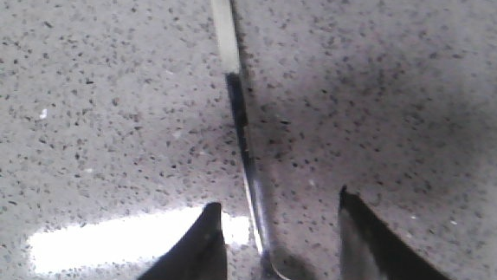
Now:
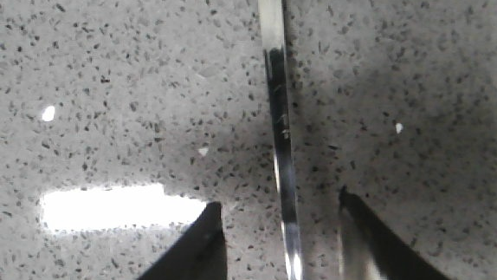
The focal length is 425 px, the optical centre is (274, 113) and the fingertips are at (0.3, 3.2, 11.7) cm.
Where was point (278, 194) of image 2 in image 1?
[242, 166]
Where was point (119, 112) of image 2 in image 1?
[104, 107]
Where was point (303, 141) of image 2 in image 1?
[259, 119]
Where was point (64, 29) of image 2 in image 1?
[52, 42]
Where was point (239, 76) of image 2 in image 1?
[201, 70]
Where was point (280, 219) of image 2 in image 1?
[247, 189]
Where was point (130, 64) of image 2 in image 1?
[109, 67]
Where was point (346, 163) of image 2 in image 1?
[296, 134]
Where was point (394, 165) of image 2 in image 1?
[335, 132]
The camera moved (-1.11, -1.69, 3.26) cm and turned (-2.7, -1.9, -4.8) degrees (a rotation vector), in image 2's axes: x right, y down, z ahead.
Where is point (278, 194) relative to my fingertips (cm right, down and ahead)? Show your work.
Match in image 1: (242, 166)
Lens distortion: small
With the camera's turn undone = (242, 166) rotated by (2.7, 1.9, 4.8) degrees = (253, 143)
Parallax in y = 143 - 194 = -51 px
Pixels from centre = 143 - 113 = 30 px
Depth = (focal length * move down - pixels from centre * move ahead) / parallax = (425 * (-1.69) - 30 * 3.26) / (-51) = (-718.25 - 97.8) / (-51) = -816.05 / (-51) = 16.0 cm
Right of the camera = (x - centre x) * depth / focal length = (278 - 274) * 16.0 / 425 = 0.2 cm
Down from the camera = (y - centre y) * depth / focal length = (194 - 113) * 16.0 / 425 = 3.0 cm
From the fingertips = (right, down, depth) - fingertips = (0.2, 3.0, 16.0) - (0.3, 3.2, 11.7) = (-0.1, -0.2, 4.3) cm
Between the fingers? no
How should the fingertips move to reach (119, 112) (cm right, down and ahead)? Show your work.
Match in image 1: (104, 107)
Lens distortion: small
With the camera's turn undone = (104, 107) rotated by (2.7, 1.9, 4.8) degrees = (122, 74)
Parallax in y = 74 - 112 = -38 px
Pixels from centre = 74 - 113 = -39 px
Depth = (focal length * move down - pixels from centre * move ahead) / parallax = (425 * (-1.69) - (-39) * 3.26) / (-38) = (-718.25 - (-127.14)) / (-38) = -591.11 / (-38) = 15.6 cm
Right of the camera = (x - centre x) * depth / focal length = (119 - 274) * 15.6 / 425 = -5.7 cm
Down from the camera = (y - centre y) * depth / focal length = (112 - 113) * 15.6 / 425 = 0.0 cm
From the fingertips = (right, down, depth) - fingertips = (-5.7, 0.0, 15.6) - (0.3, 3.2, 11.7) = (-6.0, -3.2, 3.9) cm
Between the fingers? no
